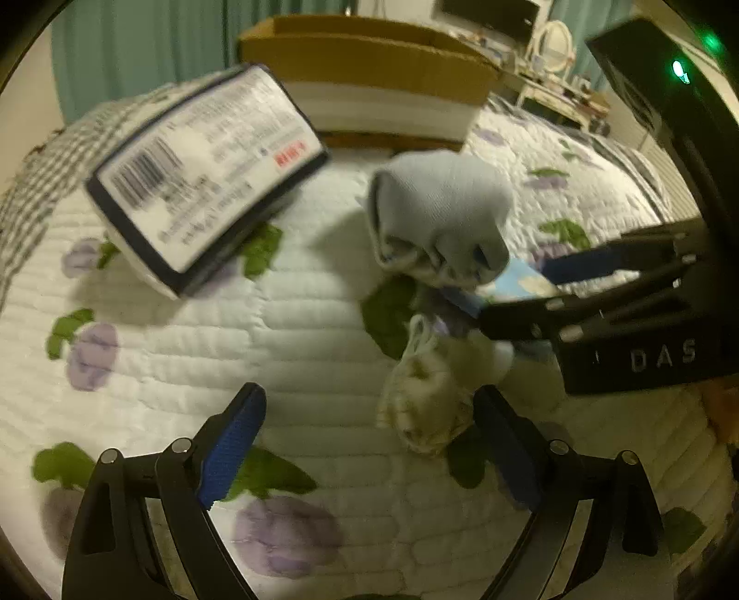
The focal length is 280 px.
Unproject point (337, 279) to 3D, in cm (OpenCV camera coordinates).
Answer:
(-1.5, -1.6, 14.3)

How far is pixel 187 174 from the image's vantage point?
9.8cm

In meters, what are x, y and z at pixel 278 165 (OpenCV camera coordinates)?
(-0.044, -0.072, 0.125)

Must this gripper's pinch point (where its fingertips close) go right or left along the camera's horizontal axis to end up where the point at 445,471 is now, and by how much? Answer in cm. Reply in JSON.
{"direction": "right", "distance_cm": 3.5}

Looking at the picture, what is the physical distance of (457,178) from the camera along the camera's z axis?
11.3 centimetres

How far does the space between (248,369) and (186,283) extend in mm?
49

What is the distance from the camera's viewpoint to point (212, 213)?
0.11 meters

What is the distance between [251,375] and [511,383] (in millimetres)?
123

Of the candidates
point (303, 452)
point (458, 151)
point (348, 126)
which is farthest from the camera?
point (458, 151)

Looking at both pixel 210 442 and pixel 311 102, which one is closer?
pixel 210 442

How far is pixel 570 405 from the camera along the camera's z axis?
0.11 m

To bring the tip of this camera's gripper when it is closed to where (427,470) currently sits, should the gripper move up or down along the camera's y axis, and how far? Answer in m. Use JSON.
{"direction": "down", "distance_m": 0.035}

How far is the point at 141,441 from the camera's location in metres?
0.09

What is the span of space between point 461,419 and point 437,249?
0.243 ft

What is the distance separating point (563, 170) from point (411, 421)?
0.30 meters

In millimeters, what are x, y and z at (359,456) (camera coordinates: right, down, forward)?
(-3, 62, 110)

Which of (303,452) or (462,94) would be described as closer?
(303,452)

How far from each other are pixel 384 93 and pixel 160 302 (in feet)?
0.71

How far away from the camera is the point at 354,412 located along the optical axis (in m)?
0.12

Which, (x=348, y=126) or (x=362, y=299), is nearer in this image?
(x=362, y=299)

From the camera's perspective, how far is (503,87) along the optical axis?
4.773 ft

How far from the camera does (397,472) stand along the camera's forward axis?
0.11 metres

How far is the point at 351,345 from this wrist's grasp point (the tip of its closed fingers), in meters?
0.02

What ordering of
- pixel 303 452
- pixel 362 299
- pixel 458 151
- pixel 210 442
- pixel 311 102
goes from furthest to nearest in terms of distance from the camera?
pixel 458 151
pixel 311 102
pixel 362 299
pixel 303 452
pixel 210 442

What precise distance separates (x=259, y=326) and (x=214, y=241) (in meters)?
0.05

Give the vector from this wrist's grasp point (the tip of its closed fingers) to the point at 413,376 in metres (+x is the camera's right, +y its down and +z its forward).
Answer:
(0.019, -0.008, -0.019)

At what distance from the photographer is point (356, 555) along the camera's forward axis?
8.7cm
